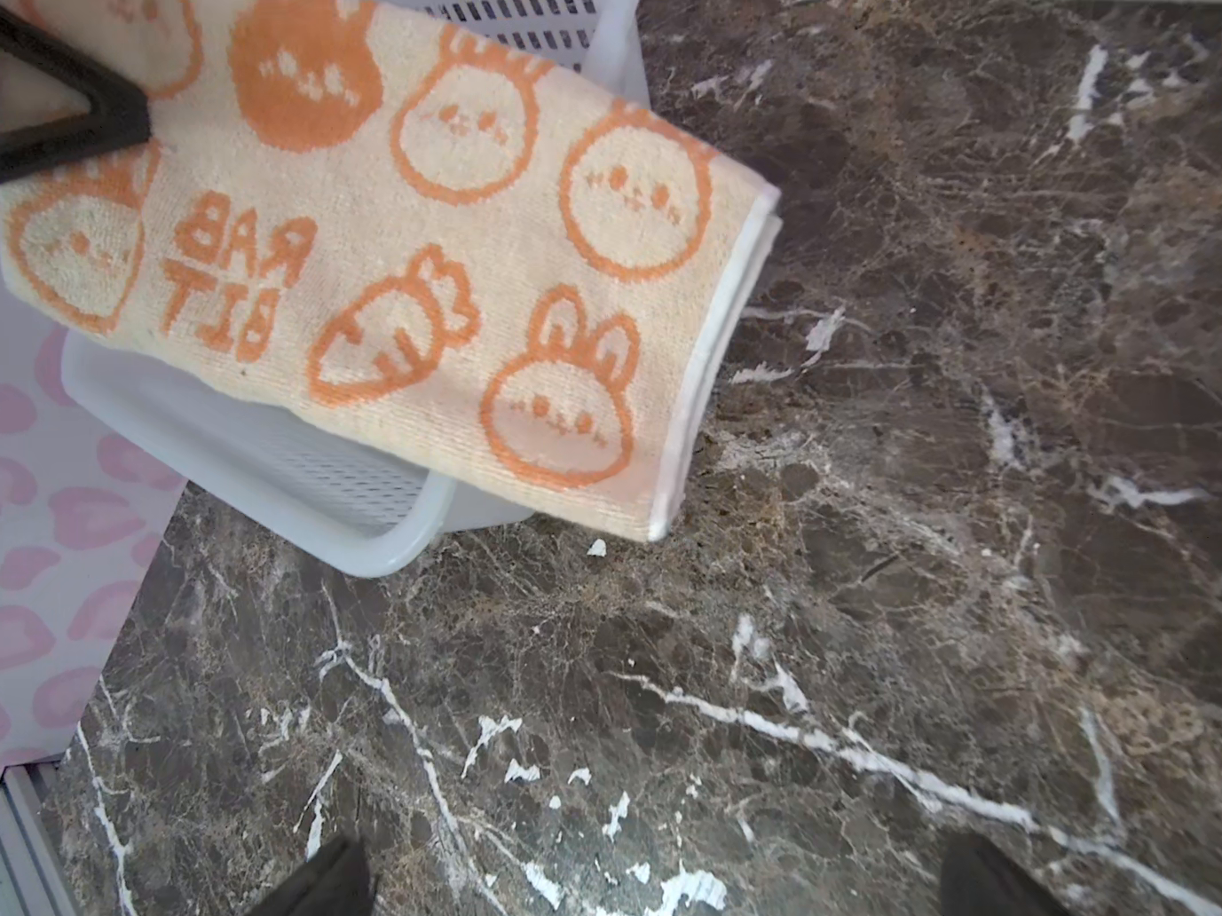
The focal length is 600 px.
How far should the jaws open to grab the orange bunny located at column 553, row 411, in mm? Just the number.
44
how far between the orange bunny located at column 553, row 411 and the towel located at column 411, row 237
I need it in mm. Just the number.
70
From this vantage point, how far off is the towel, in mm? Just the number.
192
